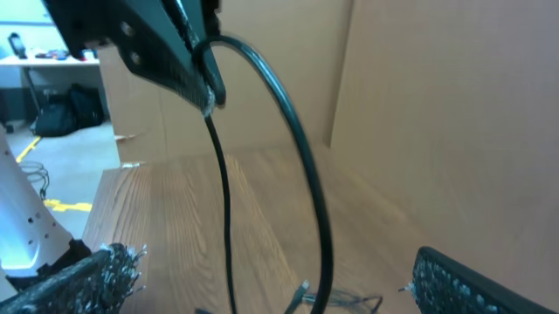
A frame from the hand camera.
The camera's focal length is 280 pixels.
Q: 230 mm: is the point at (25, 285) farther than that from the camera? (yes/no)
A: yes
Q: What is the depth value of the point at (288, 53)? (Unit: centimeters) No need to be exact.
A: 98 cm
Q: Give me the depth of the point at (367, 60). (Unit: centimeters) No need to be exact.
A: 89 cm
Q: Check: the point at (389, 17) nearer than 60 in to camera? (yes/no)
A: yes
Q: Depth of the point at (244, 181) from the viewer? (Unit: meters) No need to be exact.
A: 0.90 m
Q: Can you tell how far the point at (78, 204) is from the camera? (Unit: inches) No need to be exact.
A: 82 in
